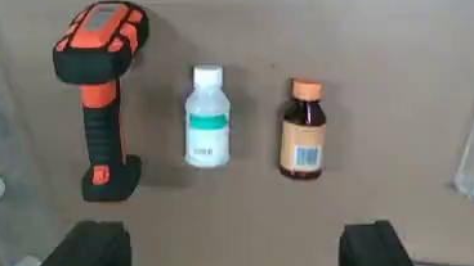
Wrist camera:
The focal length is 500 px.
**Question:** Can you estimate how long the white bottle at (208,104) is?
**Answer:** 4.0in

